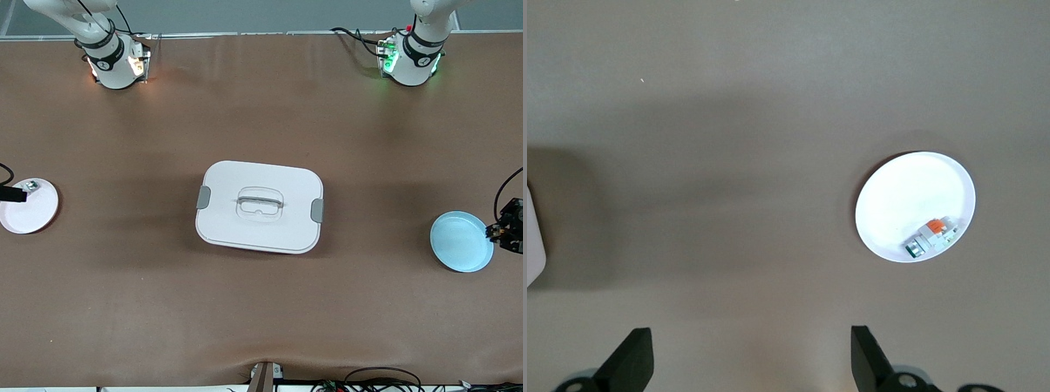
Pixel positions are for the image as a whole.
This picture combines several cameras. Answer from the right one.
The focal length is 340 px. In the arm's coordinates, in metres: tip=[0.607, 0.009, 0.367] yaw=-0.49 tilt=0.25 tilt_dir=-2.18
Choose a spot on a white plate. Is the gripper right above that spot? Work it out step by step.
White plate: at (904, 196)
Where the gripper would land: (771, 161)
Gap right in the image: about 0.209 m
Gap up in the image: about -0.058 m
Image right, in the arm's axes = (cos(yaw), sin(yaw)) = (cos(-0.49), sin(-0.49)) = (0.882, -0.471)
Image up, in the arm's axes = (-sin(yaw), cos(yaw)) = (0.471, 0.882)
Move = gap right * image right + gap up * image up = 0.209 * (0.882, -0.471) + (-0.058) * (0.471, 0.882) = (0.157, -0.150) m
New position = tip + move = (0.607, 0.009) + (0.157, -0.150) = (0.764, -0.141) m
Length of the move = sqrt(0.157^2 + (-0.150)^2) = 0.217 m
Lined up (within 0.02 m)? 0.217 >= 0.02, so no
